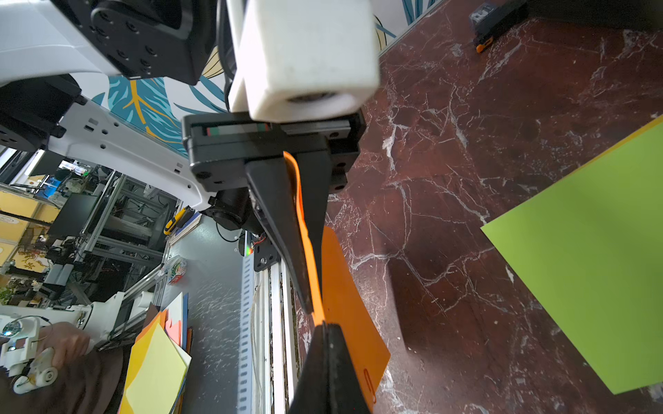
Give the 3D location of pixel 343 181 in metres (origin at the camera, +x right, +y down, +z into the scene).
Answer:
(0.013, -0.016, 0.179)

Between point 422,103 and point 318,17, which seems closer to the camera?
point 318,17

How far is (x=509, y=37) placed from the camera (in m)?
0.341

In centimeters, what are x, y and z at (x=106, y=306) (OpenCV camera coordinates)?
(-77.4, 33.9, 82.0)

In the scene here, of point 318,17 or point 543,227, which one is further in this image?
point 543,227

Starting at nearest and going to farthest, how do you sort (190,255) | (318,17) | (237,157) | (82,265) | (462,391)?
(318,17) → (237,157) → (462,391) → (190,255) → (82,265)

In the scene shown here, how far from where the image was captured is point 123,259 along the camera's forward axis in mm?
2022

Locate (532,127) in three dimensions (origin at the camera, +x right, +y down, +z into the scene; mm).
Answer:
(247, -85, 278)

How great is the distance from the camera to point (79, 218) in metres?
1.794

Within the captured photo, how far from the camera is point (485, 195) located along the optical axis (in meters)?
0.282

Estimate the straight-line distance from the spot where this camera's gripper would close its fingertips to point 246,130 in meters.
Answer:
0.098

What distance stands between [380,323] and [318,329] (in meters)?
0.245

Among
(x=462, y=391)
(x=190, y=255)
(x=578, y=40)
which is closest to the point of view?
(x=462, y=391)

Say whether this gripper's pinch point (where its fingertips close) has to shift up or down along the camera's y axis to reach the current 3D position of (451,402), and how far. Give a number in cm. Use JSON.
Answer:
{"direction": "down", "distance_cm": 13.2}

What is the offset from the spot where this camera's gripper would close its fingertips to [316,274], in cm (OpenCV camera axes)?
(-0.5, -1.6, 2.6)

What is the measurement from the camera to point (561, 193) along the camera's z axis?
0.237 meters

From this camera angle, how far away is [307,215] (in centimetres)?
12.2

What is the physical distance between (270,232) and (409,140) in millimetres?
308

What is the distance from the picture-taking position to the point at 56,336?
720 mm

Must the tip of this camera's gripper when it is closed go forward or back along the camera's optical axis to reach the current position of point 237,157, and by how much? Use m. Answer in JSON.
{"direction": "forward", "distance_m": 0.019}

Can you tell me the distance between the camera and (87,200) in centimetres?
189.8

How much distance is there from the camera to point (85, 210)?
6.030ft

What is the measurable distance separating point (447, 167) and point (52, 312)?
3.928ft

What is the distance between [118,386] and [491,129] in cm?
115.7

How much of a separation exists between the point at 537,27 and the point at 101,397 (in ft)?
4.230

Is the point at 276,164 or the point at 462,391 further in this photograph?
the point at 462,391

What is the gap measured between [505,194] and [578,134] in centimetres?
8.9
